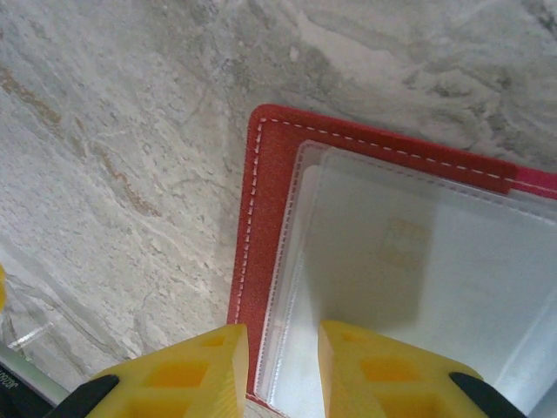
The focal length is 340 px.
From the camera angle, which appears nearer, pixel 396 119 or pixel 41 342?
pixel 396 119

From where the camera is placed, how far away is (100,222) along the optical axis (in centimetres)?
14.0

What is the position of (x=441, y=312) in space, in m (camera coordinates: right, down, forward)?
(0.038, 0.024, 0.079)

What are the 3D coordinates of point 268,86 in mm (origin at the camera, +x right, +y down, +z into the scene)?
(-3, -31, 86)

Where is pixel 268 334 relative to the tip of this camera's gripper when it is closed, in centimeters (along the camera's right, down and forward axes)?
(-0.5, 0.5, 1.5)

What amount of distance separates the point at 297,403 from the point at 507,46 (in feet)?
0.377

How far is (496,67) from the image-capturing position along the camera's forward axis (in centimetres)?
6.4

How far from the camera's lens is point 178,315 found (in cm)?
13.8

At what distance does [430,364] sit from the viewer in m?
0.066

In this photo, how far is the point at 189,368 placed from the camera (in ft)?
0.235

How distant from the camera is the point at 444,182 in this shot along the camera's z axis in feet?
0.230

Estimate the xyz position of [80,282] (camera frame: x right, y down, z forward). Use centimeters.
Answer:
(-9.8, 3.6, 16.6)

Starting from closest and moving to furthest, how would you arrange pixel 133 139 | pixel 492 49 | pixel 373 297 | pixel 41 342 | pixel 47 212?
1. pixel 492 49
2. pixel 373 297
3. pixel 133 139
4. pixel 47 212
5. pixel 41 342

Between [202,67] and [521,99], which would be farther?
[202,67]

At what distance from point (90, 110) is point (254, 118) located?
0.231ft

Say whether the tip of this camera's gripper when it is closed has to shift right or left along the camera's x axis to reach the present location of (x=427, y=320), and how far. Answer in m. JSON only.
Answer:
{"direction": "right", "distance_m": 0.034}

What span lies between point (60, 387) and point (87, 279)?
0.130m

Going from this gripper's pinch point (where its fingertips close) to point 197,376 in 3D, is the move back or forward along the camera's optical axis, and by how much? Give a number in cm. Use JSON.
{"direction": "back", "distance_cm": 2.1}

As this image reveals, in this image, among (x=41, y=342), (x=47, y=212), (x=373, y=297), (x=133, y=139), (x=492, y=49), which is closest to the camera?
(x=492, y=49)

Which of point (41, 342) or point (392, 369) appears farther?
point (41, 342)

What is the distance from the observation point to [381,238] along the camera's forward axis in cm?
8.0

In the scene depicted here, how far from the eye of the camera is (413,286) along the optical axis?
0.262 feet

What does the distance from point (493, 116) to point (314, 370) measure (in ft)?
0.276

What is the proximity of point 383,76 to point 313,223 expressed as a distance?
38 millimetres

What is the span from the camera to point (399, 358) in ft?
0.230

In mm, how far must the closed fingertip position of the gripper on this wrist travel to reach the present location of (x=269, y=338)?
17
